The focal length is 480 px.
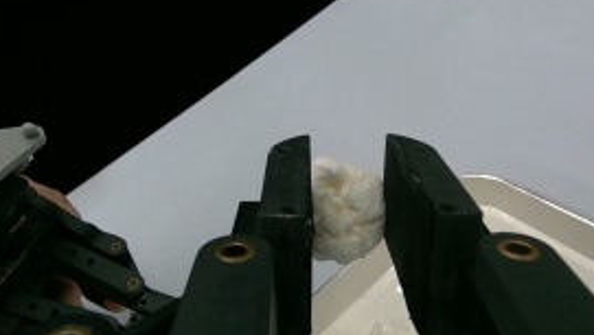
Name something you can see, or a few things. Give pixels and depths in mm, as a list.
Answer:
- soft white ball (345, 209): 93 mm

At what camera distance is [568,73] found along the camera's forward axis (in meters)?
0.30

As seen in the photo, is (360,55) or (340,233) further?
(360,55)

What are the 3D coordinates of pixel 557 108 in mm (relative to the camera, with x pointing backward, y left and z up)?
(-283, -159, 36)

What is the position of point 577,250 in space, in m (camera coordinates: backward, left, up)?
(-0.215, -0.128, -0.038)

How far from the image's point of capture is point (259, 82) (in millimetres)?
497

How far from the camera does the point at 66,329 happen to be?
0.197ft

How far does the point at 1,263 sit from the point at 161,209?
202 millimetres

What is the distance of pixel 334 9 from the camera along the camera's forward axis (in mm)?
543

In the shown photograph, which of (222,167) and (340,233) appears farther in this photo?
(222,167)

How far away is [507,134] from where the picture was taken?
288 mm

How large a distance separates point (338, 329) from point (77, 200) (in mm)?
351

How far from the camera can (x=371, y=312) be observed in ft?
0.81

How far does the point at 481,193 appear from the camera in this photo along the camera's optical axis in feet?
0.83

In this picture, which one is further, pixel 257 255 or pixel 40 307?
pixel 40 307

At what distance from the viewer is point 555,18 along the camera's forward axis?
1.123 feet

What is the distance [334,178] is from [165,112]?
1.13 m

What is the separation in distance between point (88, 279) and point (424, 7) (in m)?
0.37
